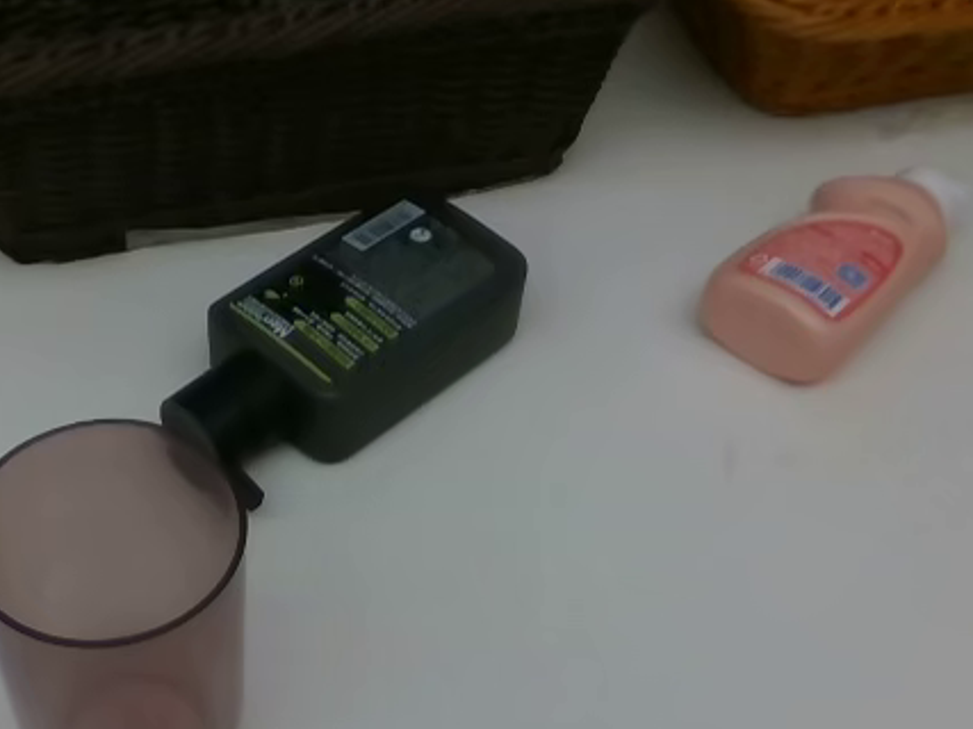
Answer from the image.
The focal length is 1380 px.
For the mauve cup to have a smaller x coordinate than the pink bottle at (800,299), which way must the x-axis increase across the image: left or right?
Right
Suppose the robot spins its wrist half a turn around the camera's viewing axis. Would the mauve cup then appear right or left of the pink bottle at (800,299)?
Right
